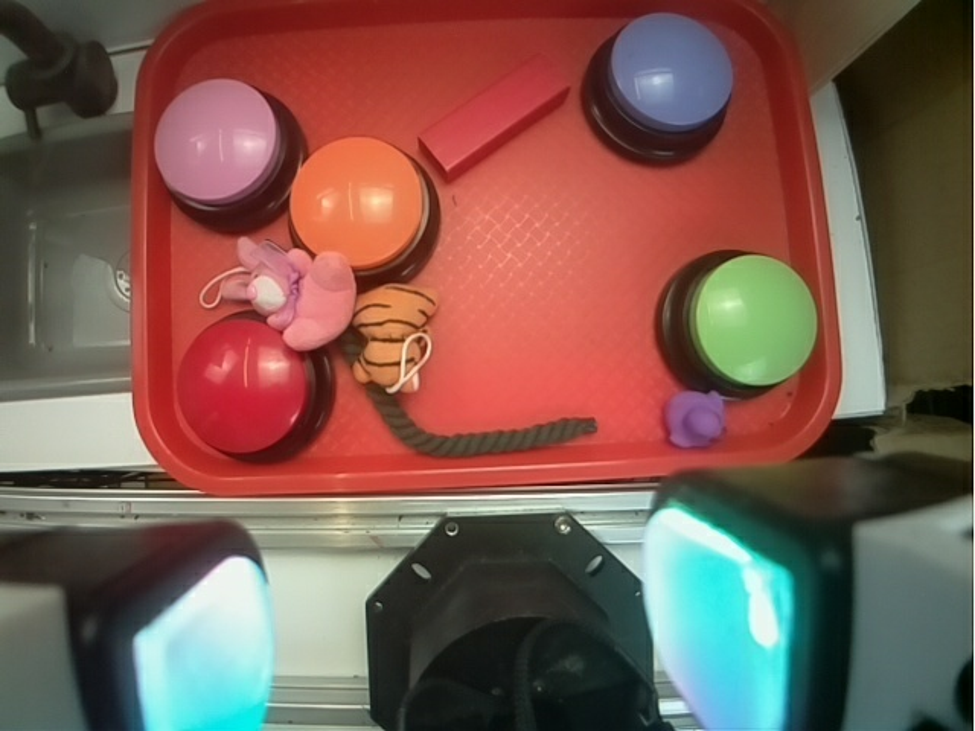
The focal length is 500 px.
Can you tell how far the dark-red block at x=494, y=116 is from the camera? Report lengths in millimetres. 299 mm
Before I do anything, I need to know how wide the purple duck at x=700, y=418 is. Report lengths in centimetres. 3.3 cm
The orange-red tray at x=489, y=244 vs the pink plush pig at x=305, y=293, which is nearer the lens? The pink plush pig
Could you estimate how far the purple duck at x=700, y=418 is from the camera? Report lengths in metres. 0.285 m
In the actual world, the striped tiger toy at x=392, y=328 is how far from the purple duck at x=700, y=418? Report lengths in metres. 0.182 m
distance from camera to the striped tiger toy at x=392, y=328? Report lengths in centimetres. 27.1 cm
